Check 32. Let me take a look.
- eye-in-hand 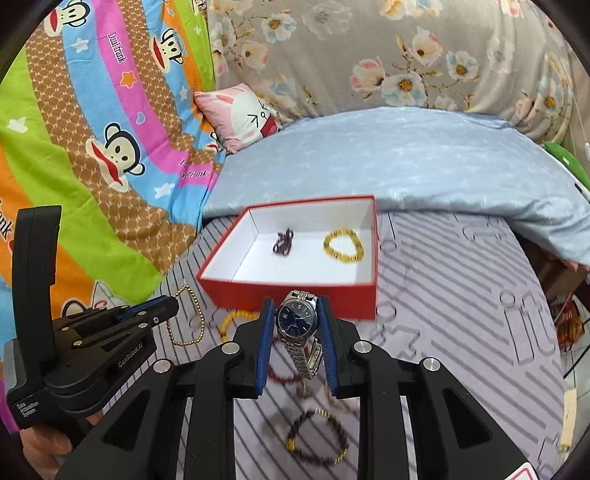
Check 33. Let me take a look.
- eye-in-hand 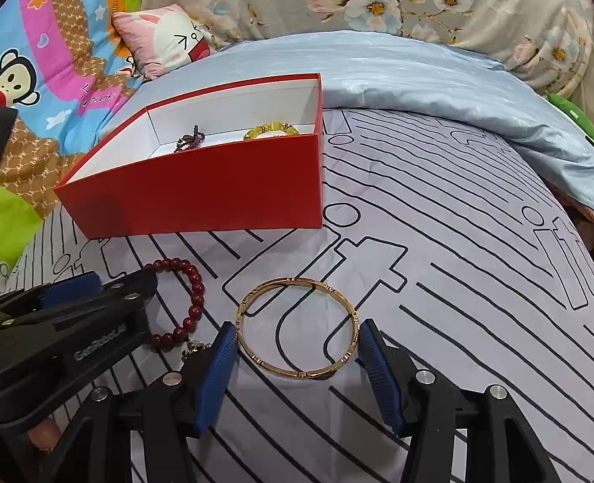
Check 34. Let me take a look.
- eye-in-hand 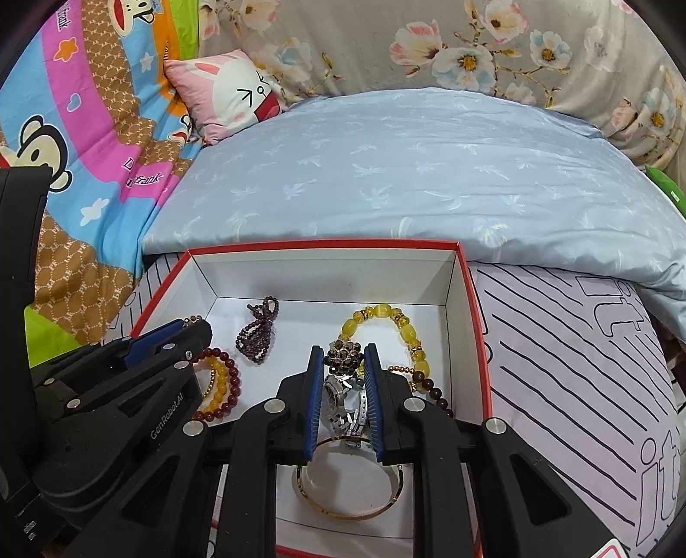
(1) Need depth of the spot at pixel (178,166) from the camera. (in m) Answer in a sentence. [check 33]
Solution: The spot at pixel (178,166) has a depth from the camera of 0.138 meters.
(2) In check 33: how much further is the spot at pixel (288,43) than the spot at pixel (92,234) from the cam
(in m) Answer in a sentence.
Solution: Along the optical axis, the spot at pixel (288,43) lies beyond the spot at pixel (92,234) by 0.535 meters.
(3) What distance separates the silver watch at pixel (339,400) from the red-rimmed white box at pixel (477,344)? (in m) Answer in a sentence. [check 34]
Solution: A straight line from the silver watch at pixel (339,400) to the red-rimmed white box at pixel (477,344) would be 0.087 meters long.
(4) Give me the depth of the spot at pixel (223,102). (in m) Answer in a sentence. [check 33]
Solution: The depth of the spot at pixel (223,102) is 0.273 meters.
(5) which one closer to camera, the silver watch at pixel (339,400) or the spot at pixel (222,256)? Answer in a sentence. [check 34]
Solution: Weighing the silver watch at pixel (339,400) against the spot at pixel (222,256) for camera distance, the nearer is the silver watch at pixel (339,400).
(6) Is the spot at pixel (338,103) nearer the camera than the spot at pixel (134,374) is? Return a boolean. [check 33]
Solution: false
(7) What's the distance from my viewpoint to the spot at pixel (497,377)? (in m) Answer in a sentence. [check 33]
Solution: The distance between the lens and the spot at pixel (497,377) is 0.091 meters.
